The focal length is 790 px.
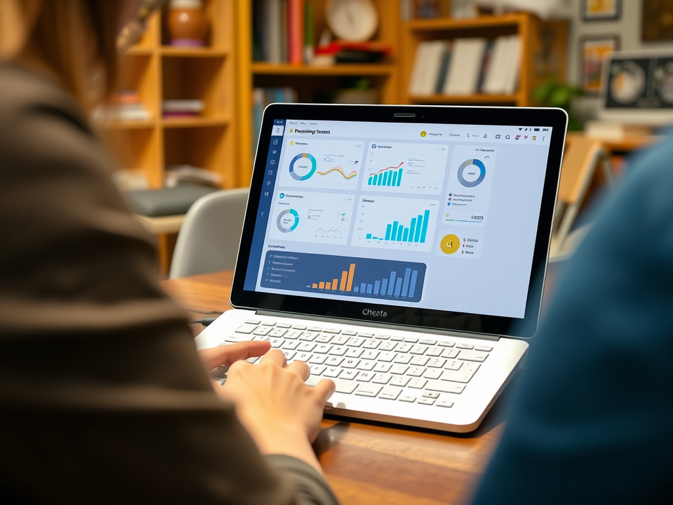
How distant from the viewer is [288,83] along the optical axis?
4.34 m

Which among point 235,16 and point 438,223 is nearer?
point 438,223

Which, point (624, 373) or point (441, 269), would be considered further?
point (441, 269)

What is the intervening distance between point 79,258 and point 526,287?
2.23 feet

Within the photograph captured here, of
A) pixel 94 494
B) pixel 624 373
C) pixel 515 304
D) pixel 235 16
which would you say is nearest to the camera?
pixel 624 373

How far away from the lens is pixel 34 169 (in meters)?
0.39

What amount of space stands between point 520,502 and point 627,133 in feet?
11.7

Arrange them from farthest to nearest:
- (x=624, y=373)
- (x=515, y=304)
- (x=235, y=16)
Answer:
(x=235, y=16) → (x=515, y=304) → (x=624, y=373)

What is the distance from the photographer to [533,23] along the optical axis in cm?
393

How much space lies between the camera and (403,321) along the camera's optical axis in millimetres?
1013

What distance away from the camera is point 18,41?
448 millimetres

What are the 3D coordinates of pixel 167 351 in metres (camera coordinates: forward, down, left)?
(0.44, 0.06, 0.09)

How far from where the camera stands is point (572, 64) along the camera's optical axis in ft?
13.8

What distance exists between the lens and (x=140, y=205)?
3.34 metres

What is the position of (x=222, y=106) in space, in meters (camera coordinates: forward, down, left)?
(3.92, -0.73, 0.57)

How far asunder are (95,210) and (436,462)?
0.45 m

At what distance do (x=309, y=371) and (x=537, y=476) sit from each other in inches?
21.2

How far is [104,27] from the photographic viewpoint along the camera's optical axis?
20.0 inches

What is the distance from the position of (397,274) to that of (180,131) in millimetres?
3327

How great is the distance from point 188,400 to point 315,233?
0.65 m

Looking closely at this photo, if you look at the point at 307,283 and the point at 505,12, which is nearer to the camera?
the point at 307,283

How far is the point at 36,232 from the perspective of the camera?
38cm

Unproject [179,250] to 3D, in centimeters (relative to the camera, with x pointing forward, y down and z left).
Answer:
(175, 0, 35)
